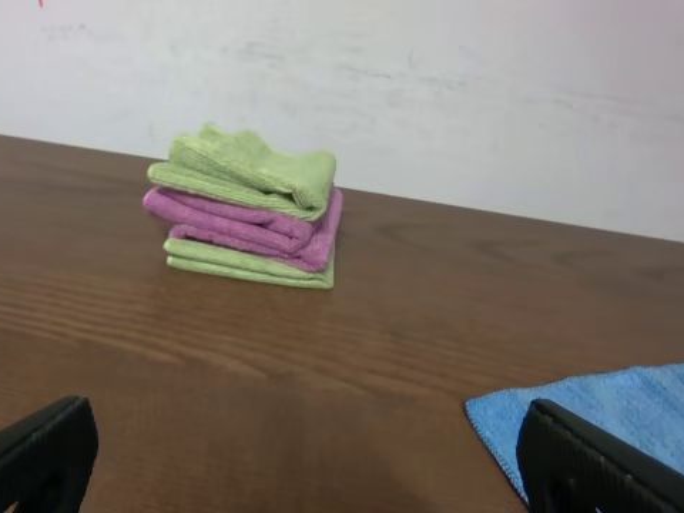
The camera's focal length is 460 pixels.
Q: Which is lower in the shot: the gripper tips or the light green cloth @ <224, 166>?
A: the gripper tips
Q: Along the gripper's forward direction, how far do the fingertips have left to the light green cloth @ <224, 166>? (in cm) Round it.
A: 31
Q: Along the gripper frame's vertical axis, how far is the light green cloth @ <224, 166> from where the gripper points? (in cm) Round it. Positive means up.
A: -3
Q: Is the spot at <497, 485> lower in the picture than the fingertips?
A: yes
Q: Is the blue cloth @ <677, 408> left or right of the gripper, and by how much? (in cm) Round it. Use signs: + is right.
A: 28
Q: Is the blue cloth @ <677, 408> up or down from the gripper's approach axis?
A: down
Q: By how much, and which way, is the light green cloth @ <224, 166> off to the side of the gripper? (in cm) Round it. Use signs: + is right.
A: -7
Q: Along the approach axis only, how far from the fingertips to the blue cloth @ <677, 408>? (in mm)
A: 190
